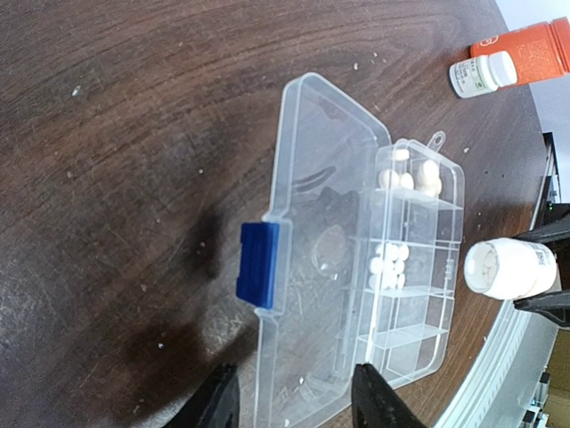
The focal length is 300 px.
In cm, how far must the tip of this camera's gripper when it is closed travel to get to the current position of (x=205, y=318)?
3.9

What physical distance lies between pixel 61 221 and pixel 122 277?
2.8cm

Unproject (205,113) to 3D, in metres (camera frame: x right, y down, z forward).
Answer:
(-0.032, -0.040, 0.102)

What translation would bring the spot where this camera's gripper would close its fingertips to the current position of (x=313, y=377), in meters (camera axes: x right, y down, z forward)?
(0.008, 0.019, 0.035)

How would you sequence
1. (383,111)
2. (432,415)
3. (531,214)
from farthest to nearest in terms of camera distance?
(531,214), (432,415), (383,111)

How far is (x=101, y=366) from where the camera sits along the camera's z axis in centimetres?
8.1

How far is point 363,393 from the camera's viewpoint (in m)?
0.080

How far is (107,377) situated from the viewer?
82mm

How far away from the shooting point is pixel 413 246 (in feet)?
0.509

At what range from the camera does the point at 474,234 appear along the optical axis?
0.213 m

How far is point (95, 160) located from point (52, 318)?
2.16 inches

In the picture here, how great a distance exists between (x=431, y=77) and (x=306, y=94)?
139 millimetres

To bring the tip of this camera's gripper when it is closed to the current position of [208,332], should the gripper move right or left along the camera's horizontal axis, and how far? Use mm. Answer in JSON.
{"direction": "left", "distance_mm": 32}

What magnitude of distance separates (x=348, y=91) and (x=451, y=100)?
113 millimetres

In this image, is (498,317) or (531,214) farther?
(531,214)

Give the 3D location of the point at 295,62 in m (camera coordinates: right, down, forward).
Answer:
(0.001, -0.072, 0.122)

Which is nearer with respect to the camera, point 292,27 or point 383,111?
point 292,27

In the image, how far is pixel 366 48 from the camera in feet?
0.481

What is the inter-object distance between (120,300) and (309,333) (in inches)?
3.12

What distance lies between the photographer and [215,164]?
0.343 feet

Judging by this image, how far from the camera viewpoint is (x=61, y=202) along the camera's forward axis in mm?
76

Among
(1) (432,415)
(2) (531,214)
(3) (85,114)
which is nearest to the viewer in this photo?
(3) (85,114)

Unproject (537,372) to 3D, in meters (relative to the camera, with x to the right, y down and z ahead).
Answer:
(0.542, 0.330, 0.455)

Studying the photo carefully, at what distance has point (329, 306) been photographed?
0.431ft

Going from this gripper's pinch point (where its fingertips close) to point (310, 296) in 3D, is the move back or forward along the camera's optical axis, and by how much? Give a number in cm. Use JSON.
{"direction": "forward", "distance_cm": 3.4}

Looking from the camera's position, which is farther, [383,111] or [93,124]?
[383,111]

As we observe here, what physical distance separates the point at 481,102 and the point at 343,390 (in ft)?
0.882
